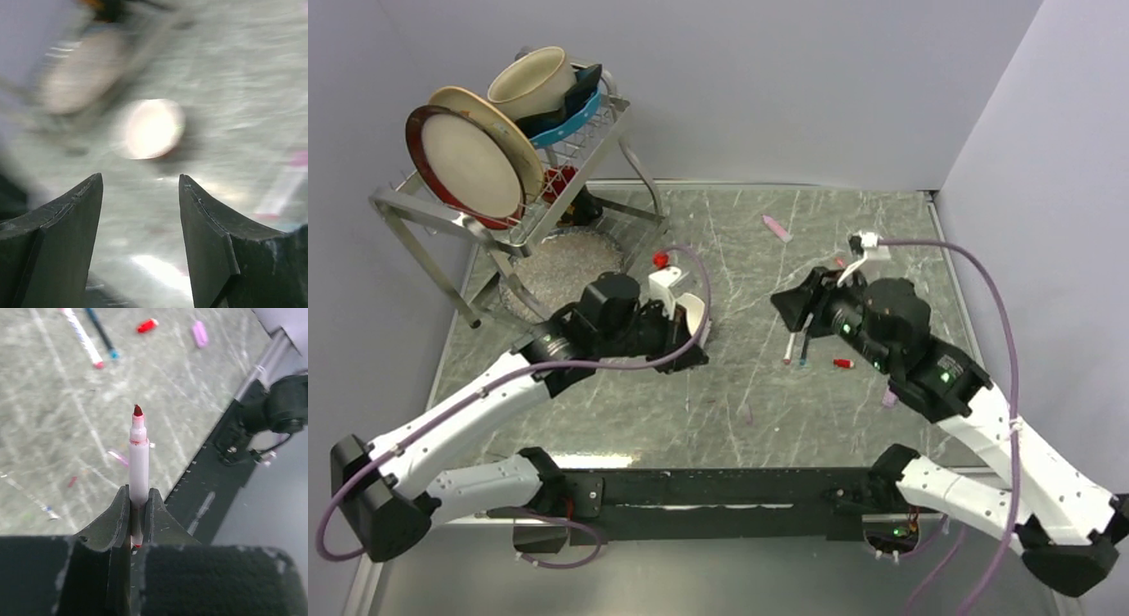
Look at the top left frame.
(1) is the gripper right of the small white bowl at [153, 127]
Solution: no
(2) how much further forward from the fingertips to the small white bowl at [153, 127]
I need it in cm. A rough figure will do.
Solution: 27 cm.
